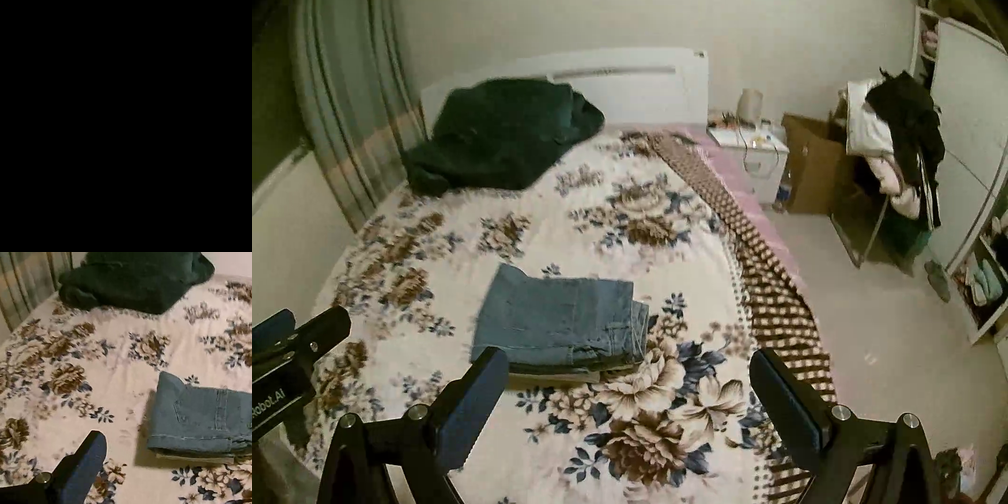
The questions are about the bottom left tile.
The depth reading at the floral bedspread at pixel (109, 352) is 88.1cm.
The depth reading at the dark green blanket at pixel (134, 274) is 108.0cm.
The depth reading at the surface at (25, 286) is 133.7cm.
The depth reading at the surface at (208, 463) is 50.3cm.
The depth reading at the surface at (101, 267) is 114.4cm.
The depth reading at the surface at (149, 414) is 65.0cm.
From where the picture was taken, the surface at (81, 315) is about 113.6cm away.
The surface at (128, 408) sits 67.6cm from the camera.
